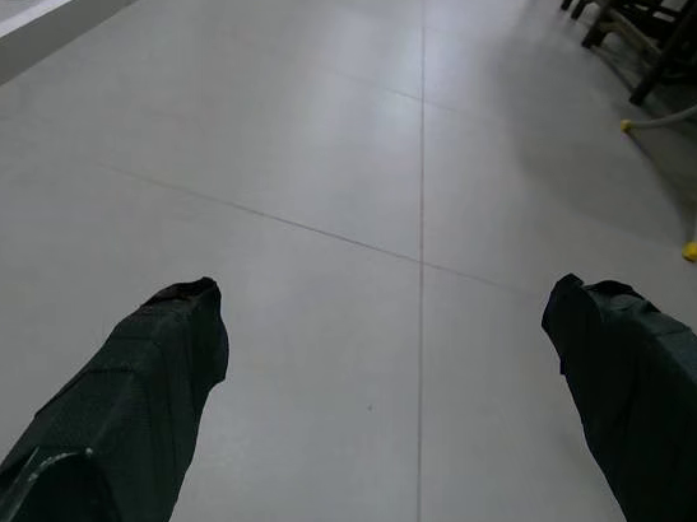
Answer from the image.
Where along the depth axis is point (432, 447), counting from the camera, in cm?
68.1cm
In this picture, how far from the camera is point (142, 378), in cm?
6.8cm
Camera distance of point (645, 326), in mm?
80mm
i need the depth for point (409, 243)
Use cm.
97.0cm
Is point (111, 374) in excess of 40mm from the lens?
Yes
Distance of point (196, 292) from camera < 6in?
Yes
